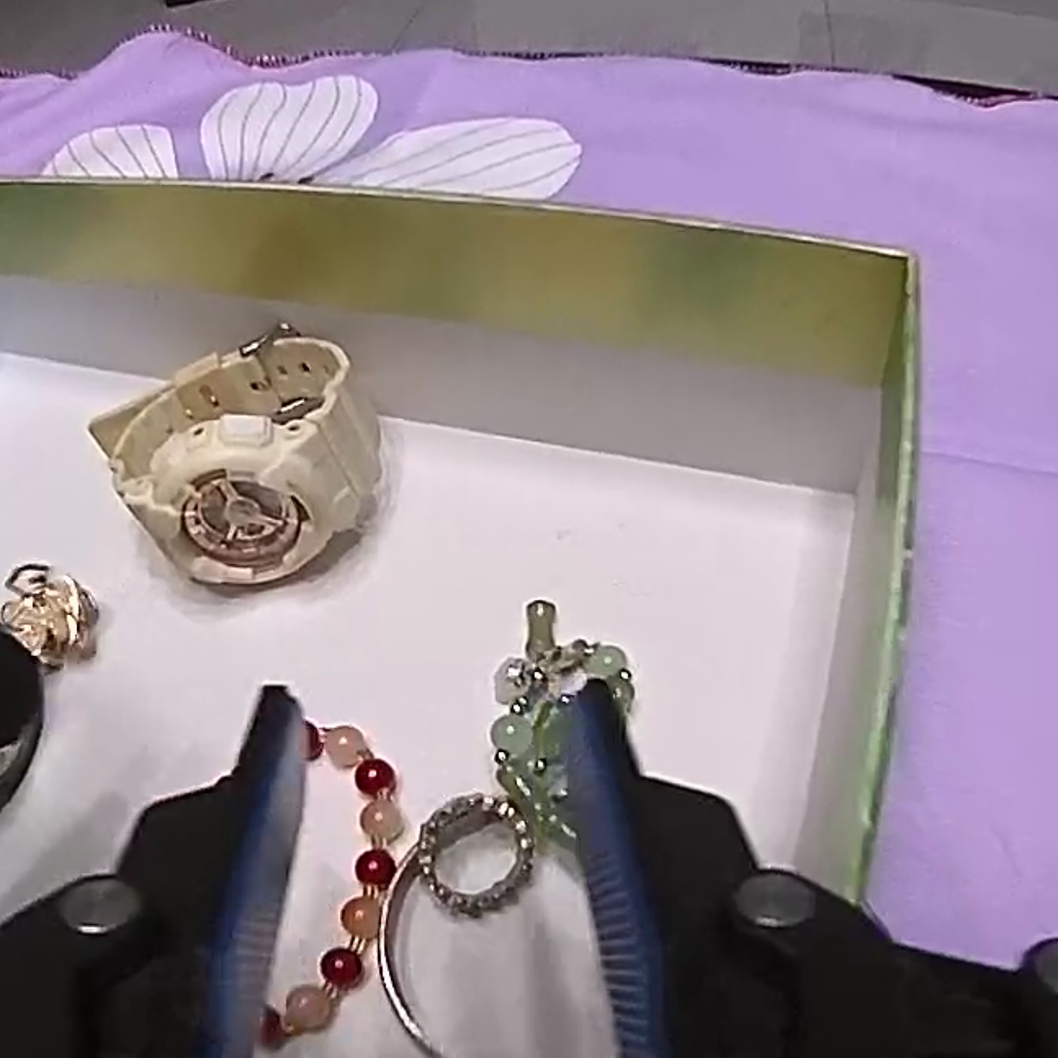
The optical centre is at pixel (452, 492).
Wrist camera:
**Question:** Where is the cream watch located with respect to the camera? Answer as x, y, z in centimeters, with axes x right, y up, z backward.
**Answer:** (-4.0, -0.1, -20.9)

